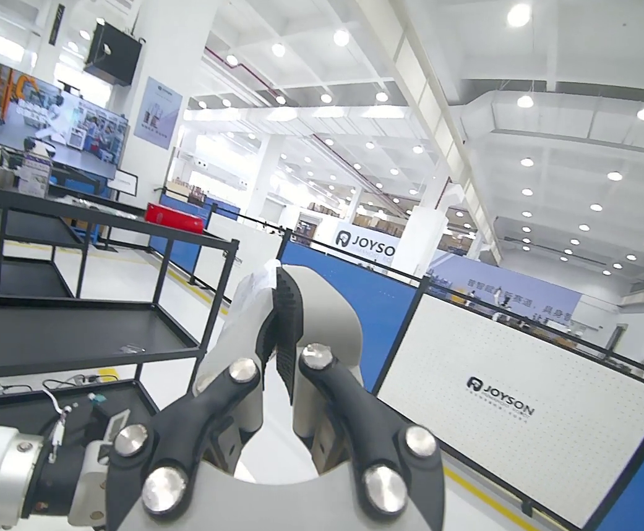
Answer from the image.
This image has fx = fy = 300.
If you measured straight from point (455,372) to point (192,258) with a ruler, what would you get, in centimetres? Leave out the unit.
319
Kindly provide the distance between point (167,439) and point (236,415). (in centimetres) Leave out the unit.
2
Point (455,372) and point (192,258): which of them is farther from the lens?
point (192,258)
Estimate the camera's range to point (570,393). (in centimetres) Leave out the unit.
185
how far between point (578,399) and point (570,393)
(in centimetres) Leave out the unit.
5
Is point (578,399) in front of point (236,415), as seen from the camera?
No
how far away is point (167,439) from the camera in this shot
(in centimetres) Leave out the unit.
6
